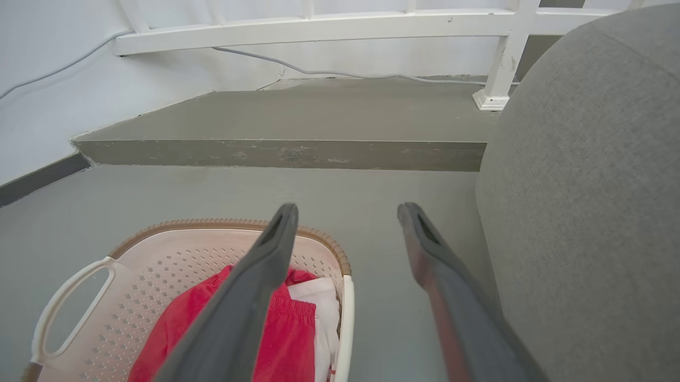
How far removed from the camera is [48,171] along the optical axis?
620 millimetres

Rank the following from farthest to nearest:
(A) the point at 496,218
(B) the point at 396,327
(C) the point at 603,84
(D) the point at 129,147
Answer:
(D) the point at 129,147
(B) the point at 396,327
(A) the point at 496,218
(C) the point at 603,84

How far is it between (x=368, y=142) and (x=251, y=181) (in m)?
0.27

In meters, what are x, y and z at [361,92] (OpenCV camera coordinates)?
(0.054, -0.251, 0.667)

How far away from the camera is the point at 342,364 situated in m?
0.19

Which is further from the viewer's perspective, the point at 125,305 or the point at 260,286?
the point at 125,305

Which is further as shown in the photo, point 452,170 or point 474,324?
point 452,170

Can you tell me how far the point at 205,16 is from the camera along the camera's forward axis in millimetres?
639

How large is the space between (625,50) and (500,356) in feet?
0.76

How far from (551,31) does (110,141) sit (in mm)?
967

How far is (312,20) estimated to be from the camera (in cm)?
49.3

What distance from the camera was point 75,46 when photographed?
1.732 feet

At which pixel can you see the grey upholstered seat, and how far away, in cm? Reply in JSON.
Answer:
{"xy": [584, 213], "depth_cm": 15.6}

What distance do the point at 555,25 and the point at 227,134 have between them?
669mm

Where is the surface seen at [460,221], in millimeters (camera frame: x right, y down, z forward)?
(206, 54, 446)

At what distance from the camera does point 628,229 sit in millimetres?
127

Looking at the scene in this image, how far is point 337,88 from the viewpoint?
0.69 metres

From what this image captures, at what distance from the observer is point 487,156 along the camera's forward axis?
324mm
